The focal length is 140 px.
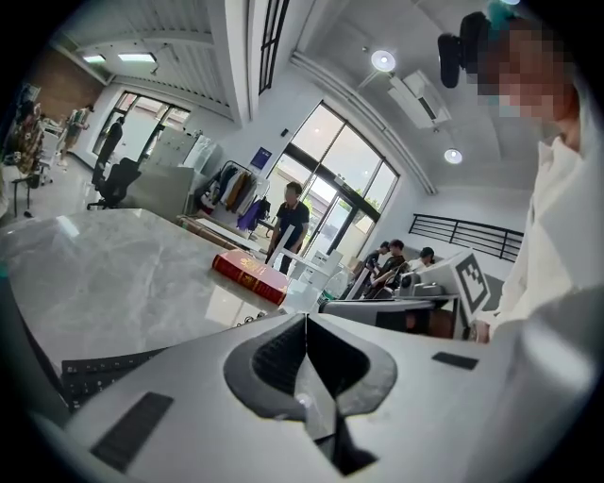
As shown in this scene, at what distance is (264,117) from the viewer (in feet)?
8.069

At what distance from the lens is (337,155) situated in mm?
3304

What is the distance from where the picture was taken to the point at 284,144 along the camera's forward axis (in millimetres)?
2767

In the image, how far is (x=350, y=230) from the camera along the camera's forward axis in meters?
3.931

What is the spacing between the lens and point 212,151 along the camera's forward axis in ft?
7.062

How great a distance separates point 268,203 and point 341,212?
200.5 cm

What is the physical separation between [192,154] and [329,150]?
3.076m

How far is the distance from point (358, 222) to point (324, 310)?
13.686 ft

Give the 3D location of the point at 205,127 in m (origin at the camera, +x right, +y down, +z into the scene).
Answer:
(-2.060, -2.426, 2.120)

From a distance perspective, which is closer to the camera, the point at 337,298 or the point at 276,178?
the point at 337,298

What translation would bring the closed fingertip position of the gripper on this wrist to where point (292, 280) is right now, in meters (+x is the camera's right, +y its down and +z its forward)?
(-0.072, 0.146, 0.638)

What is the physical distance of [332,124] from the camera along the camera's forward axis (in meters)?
3.069

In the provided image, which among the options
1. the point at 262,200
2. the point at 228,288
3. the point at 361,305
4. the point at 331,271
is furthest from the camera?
the point at 262,200

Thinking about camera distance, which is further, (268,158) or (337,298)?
(268,158)

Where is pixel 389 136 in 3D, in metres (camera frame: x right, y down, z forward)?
(2.289, -2.895, 2.949)

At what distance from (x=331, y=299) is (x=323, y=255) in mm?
2998

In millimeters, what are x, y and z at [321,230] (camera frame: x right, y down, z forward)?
(453, -342, 3691)

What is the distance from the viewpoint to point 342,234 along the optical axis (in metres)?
3.875

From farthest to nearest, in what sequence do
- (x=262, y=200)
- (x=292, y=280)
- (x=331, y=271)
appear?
(x=262, y=200)
(x=331, y=271)
(x=292, y=280)

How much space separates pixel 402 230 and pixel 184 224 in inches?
213.82

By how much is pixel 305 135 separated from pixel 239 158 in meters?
1.687

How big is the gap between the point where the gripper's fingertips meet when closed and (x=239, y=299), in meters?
0.350

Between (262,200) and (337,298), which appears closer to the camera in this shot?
(337,298)

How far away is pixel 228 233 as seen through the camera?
221.0 cm

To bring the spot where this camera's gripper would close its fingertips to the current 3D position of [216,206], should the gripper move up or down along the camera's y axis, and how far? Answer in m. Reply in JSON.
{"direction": "up", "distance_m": 0.779}

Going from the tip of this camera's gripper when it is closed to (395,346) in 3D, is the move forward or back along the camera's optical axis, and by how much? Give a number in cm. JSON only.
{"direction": "back", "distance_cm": 5.8}

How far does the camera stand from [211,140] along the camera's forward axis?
7.339ft
